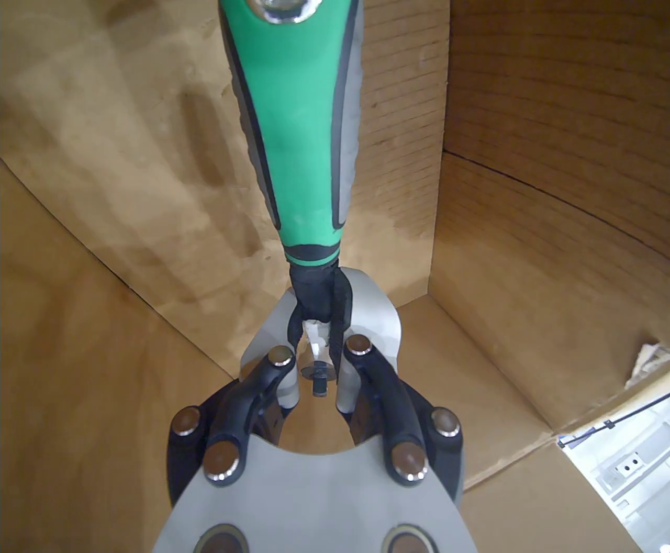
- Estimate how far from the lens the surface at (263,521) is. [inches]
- Roughly 2.1 in.
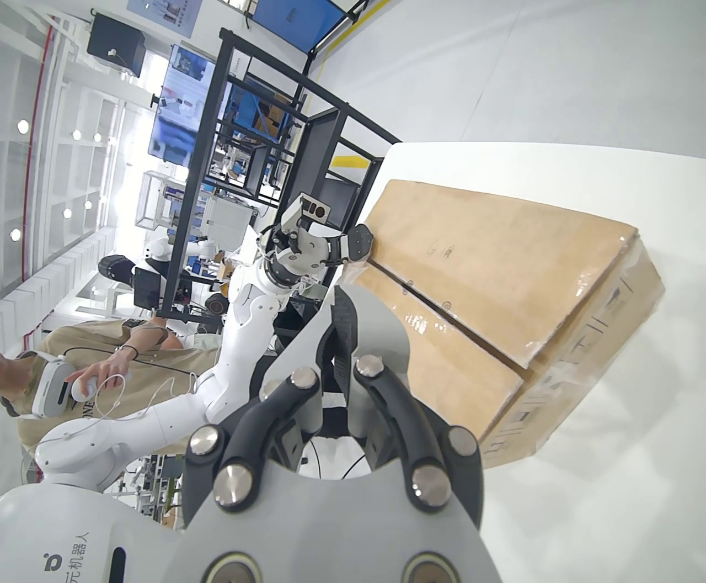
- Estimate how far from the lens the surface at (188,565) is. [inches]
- Roughly 2.0 in.
